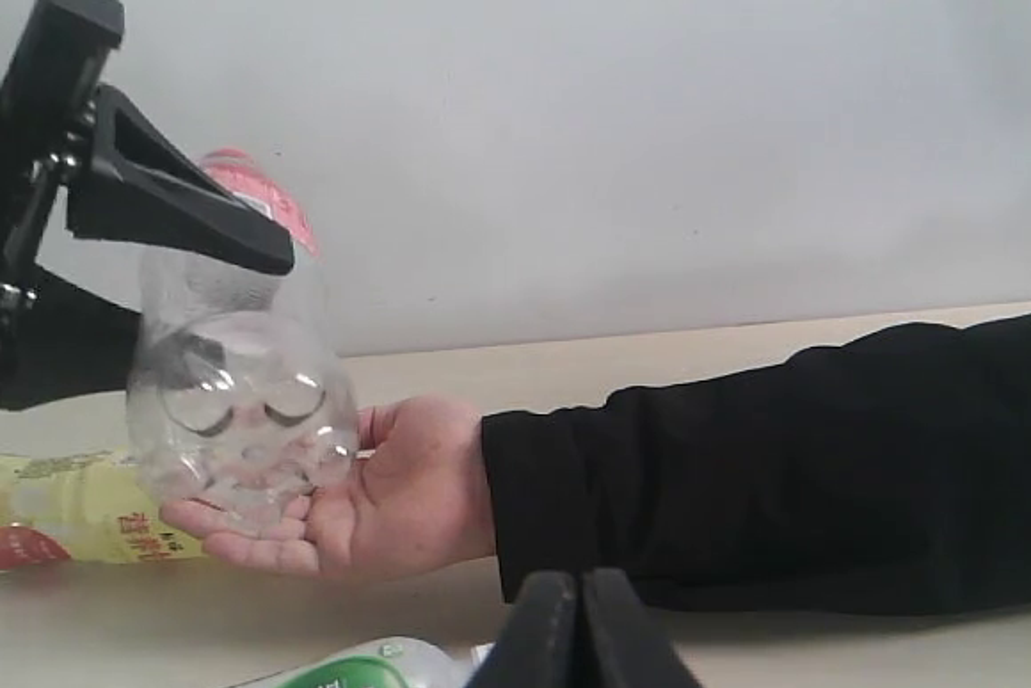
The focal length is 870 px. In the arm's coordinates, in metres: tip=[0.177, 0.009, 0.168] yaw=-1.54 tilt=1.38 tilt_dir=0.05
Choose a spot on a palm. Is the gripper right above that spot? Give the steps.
Palm: pixel (406, 484)
Going straight down, the gripper lands: below the picture
Offset right in the picture: about -0.074 m
Offset up in the picture: about 0.199 m
Picture right, in the arm's axes = (cos(yaw), sin(yaw)) = (cos(-1.54), sin(-1.54)) = (0.031, -1.000)
Picture up, in the arm's axes = (-sin(yaw), cos(yaw)) = (1.000, 0.031)
Move = offset right * picture right + offset up * picture up = -0.074 * (0.031, -1.000) + 0.199 * (1.000, 0.031) = (0.197, 0.080) m
Goal = tip + move = (0.177, 0.009) + (0.197, 0.080) = (0.374, 0.089) m
Length of the move = sqrt(0.197^2 + 0.080^2) = 0.213 m
Lined up (within 0.02 m)? 0.213 >= 0.02, so no
